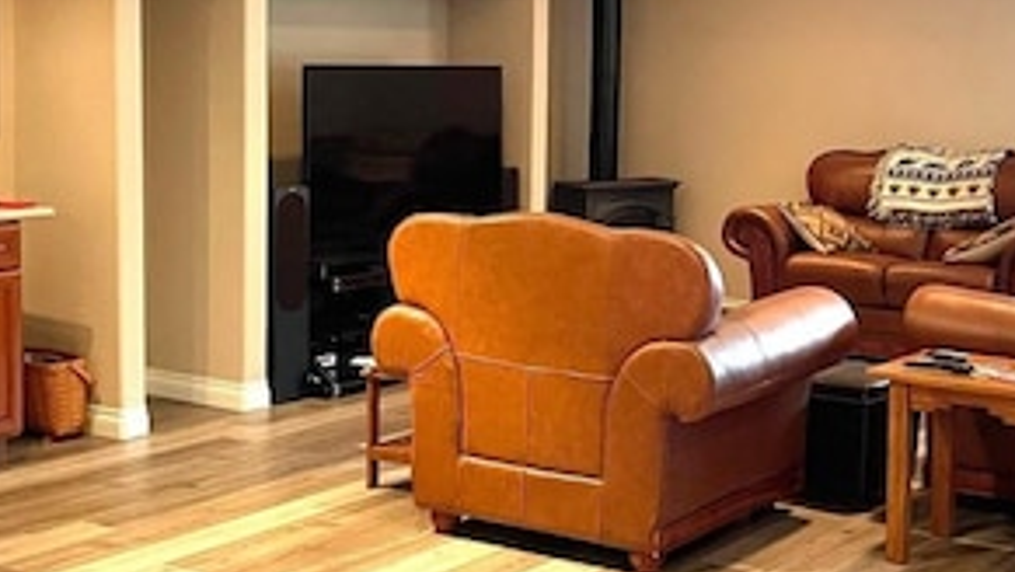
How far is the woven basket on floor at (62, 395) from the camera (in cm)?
630.5
